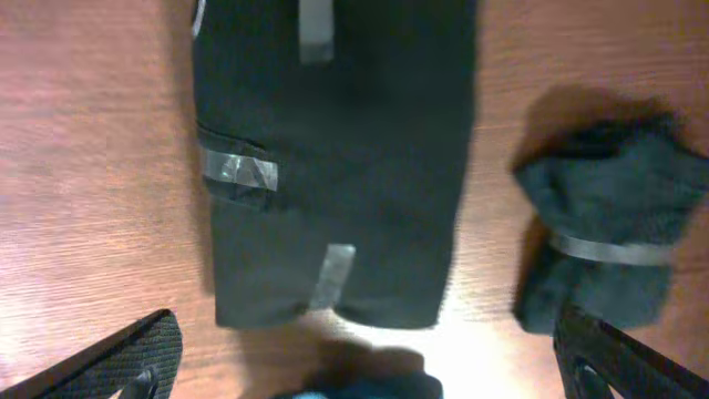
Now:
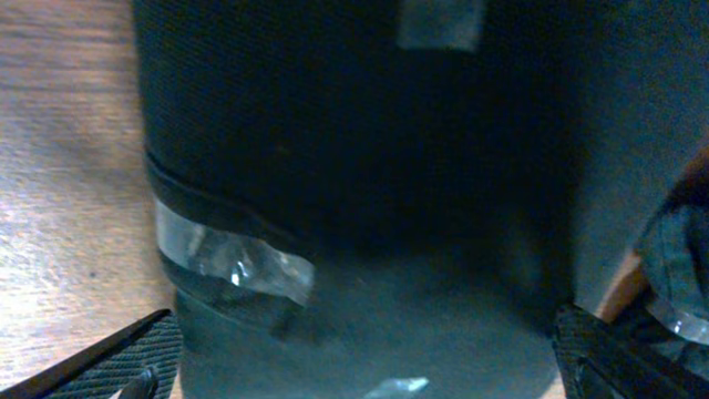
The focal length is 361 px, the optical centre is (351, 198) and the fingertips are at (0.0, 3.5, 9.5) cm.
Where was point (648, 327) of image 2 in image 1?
[551, 255]
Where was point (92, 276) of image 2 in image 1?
[158, 223]
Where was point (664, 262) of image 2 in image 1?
[539, 198]
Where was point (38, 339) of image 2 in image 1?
[124, 269]
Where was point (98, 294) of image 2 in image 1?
[161, 236]
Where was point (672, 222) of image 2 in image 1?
[538, 169]
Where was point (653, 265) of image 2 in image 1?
[536, 203]
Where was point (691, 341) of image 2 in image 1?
[579, 258]
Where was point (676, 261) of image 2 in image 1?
[545, 196]
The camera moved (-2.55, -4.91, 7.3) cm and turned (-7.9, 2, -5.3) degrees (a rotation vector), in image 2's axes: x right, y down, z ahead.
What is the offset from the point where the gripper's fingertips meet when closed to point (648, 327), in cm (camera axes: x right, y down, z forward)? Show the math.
In image 1: (551, 255)
Lens distortion: small
With the camera's turn undone = (551, 255) rotated by (7.9, -2, 5.3) degrees = (528, 221)
Shift in x = 528 - 648 = -120 px
Pixels from centre = 528 - 351 = 177 px
Depth = (focal length * move right - pixels from centre * move ahead) / shift = (361 * (-2.55) - 177 * 7.3) / (-120) = (-920.55 - 1292.1) / (-120) = -2212.65 / (-120) = 18.4 cm
Right of the camera ~ 15.4 cm
Down from the camera ~ 6.7 cm
From the fingertips = (right, down, depth) - fingertips = (15.4, 6.7, 18.4) - (0.0, 3.5, 9.5) = (15.4, 3.2, 8.9) cm
Is that point where the fingertips would close? no
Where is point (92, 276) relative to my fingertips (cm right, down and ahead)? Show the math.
In image 1: (158, 223)
Lens distortion: small
With the camera's turn undone = (158, 223) rotated by (7.9, -2, 5.3) degrees = (142, 154)
Shift in y = 154 - 276 = -122 px
Pixels from centre = 154 - 198 = -44 px
Depth = (focal length * move down - pixels from centre * move ahead) / shift = (361 * (-4.91) - (-44) * 7.3) / (-122) = (-1772.51 - (-321.2)) / (-122) = -1451.31 / (-122) = 11.9 cm
Right of the camera ~ -8.7 cm
Down from the camera ~ 2.6 cm
From the fingertips = (right, down, depth) - fingertips = (-8.7, 2.6, 11.9) - (0.0, 3.5, 9.5) = (-8.7, -0.9, 2.4) cm
Is that point where the fingertips would close? no
